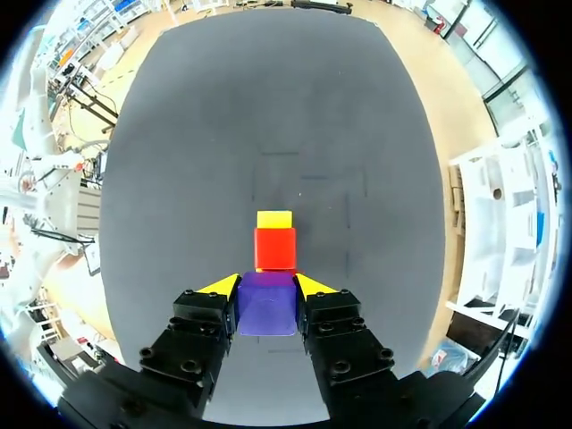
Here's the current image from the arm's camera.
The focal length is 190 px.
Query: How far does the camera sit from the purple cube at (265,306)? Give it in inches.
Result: 3.7 in
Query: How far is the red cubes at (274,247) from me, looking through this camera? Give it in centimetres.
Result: 13.3 cm
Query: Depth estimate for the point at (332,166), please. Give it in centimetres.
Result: 25.8 cm
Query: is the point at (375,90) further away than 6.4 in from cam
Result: yes
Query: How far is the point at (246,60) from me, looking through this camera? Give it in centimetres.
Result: 28.3 cm
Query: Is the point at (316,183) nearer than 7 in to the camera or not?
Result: no
